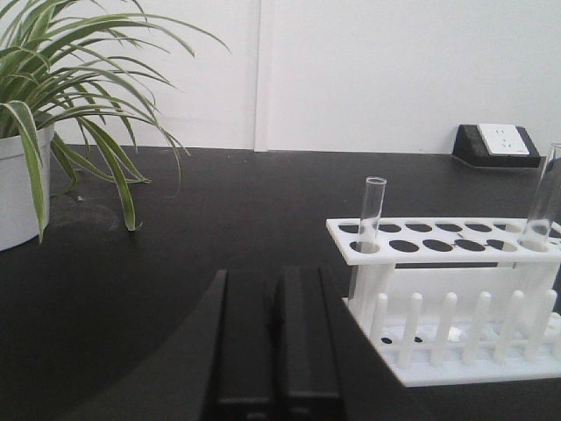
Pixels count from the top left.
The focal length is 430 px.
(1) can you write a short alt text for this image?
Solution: a gripper over a black tabletop with a white tube rack and a leafy potted plant.
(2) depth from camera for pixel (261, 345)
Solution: Depth: 8.7 cm.
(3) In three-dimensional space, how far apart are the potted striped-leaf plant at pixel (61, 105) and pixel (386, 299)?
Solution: Close to 41.1 cm.
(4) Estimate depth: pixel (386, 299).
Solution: 32.1 cm, roughly.
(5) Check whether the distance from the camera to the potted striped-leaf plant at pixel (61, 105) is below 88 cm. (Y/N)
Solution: Y
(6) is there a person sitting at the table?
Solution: no, nobody's in view
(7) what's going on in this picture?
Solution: a dark gripper reaches over a black table holding a white rack with two clear tubes, a potted plant with long striped leaves, and a black and white object at the back.
